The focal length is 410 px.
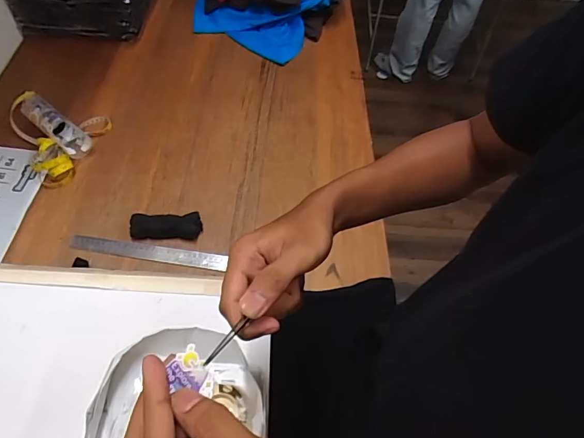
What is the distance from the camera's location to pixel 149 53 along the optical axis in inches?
42.15

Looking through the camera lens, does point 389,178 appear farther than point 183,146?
No

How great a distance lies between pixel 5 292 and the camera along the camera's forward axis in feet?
1.708

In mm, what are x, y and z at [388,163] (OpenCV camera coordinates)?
(100, -59, 422)

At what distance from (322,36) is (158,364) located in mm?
1095

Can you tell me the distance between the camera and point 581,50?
276 millimetres

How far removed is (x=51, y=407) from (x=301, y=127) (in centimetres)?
69.3

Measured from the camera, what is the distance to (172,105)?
934 millimetres

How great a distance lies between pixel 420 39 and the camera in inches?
80.72

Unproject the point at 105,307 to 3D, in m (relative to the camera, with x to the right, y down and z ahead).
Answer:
(-0.242, 0.111, 0.537)

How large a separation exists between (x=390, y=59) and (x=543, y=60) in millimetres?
2159

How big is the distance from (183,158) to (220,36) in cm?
42.4

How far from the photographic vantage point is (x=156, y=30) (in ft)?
3.699

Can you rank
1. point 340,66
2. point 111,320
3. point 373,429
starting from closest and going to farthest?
point 111,320 < point 373,429 < point 340,66

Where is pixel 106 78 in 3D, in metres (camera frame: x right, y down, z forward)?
(-0.481, -0.369, 1.010)

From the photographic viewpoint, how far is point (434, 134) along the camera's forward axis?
462 millimetres

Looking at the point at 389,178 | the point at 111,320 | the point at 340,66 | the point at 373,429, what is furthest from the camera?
the point at 340,66

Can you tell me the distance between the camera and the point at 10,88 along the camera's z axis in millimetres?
933

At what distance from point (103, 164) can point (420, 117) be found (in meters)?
1.845

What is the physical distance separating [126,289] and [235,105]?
572mm

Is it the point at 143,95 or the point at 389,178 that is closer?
the point at 389,178

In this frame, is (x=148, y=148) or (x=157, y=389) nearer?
(x=157, y=389)

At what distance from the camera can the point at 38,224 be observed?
2.512 ft
